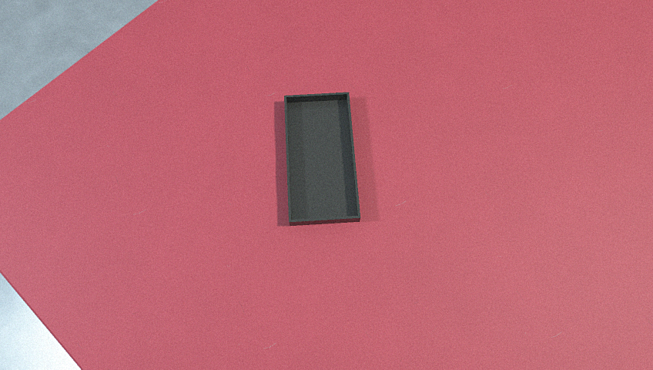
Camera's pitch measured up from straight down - 20°
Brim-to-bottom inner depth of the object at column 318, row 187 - 1 cm
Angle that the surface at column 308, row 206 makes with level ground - 0°
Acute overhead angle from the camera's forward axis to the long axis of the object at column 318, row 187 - 4°
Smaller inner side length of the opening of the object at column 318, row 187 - 5 cm
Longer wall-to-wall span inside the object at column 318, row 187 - 11 cm
